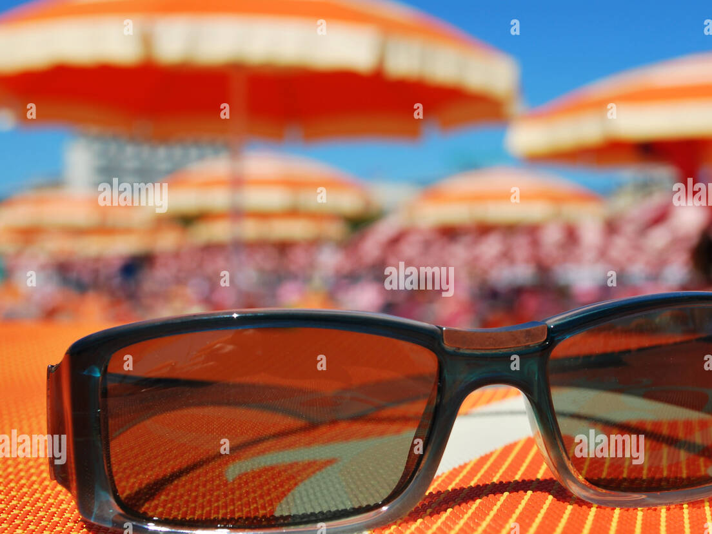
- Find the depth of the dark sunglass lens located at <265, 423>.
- Approximately 18.1cm
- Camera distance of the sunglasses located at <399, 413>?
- Approximately 18.7cm
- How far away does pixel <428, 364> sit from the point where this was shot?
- Approximately 18.7cm
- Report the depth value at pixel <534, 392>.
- Approximately 19.0cm
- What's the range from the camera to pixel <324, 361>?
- Approximately 18.5cm
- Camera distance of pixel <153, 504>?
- Approximately 17.8cm
